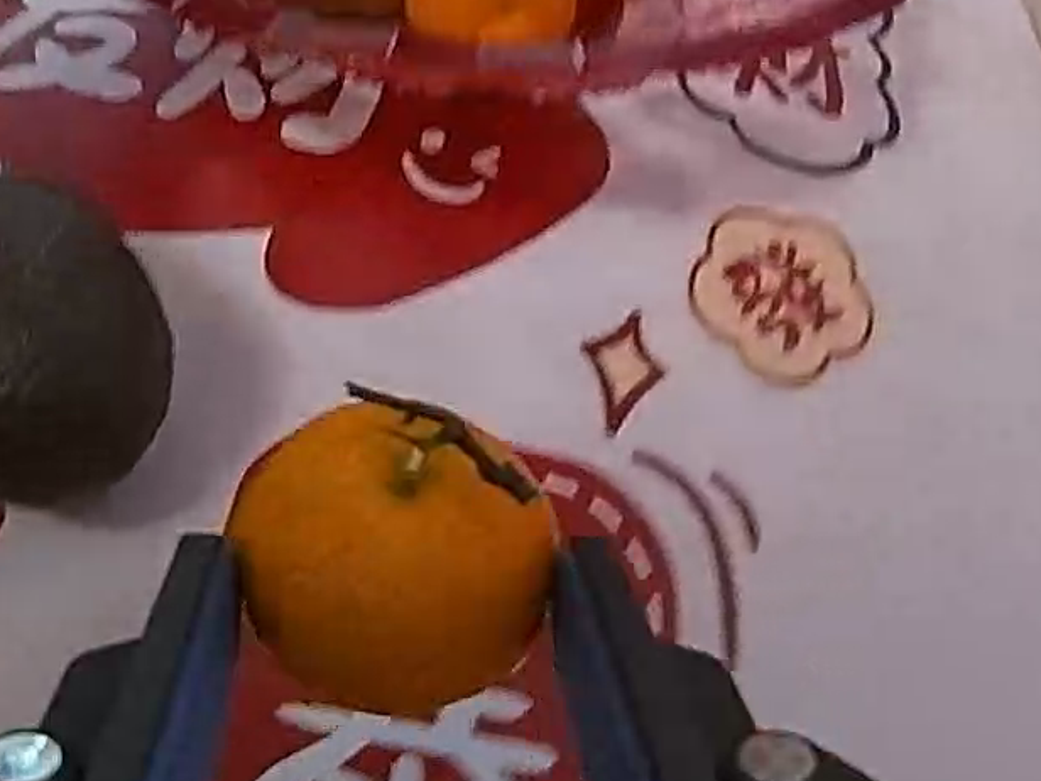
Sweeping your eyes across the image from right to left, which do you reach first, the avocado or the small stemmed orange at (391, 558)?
The small stemmed orange.
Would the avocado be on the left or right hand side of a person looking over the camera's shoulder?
Left.
